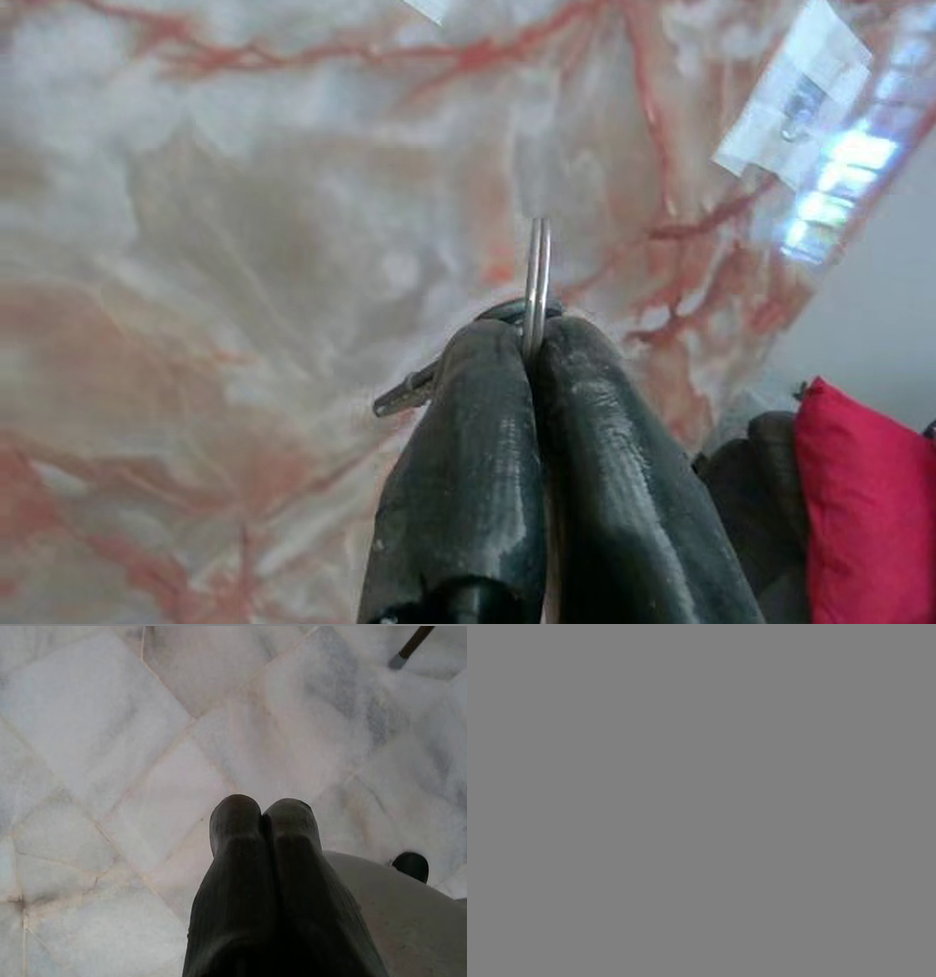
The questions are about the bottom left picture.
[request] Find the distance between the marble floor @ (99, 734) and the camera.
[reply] 65.5 cm
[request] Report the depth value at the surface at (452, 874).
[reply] 62.0 cm
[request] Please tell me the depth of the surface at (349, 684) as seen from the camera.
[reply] 64.2 cm
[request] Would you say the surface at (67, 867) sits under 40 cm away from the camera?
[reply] no
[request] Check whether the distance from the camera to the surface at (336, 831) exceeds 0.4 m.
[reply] yes
